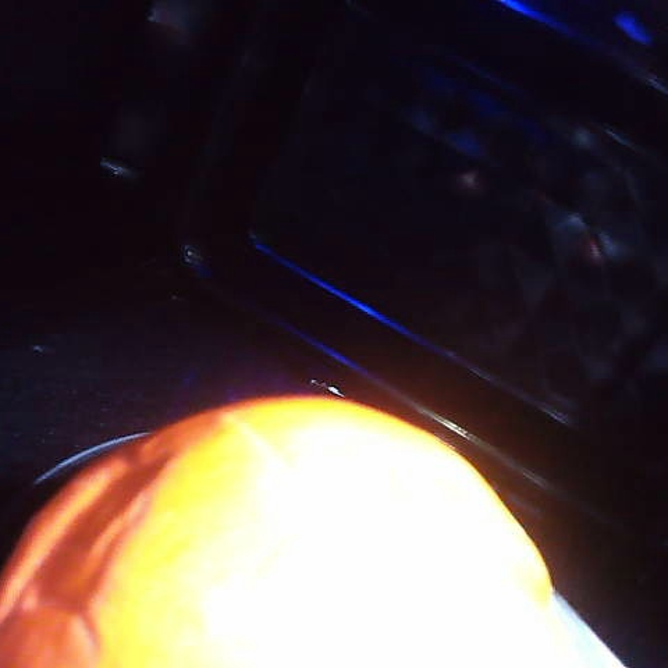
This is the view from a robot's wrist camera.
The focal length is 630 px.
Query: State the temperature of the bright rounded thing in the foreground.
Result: I can't tell its temperature from a photo.
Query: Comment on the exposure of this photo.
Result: It is very uneven, with a blown-out white area at the bottom and a background that is almost black.
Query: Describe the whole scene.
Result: A rounded, glowing orange-yellow shape fills much of the bottom of the view, with ridged, darker orange folds at its left side. Behind it, the surroundings are nearly black, with a dark, straight-edged panel or frame running diagonally at the upper right. Thin blue and pale highlights trace some of its edges.
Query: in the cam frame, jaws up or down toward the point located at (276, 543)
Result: up
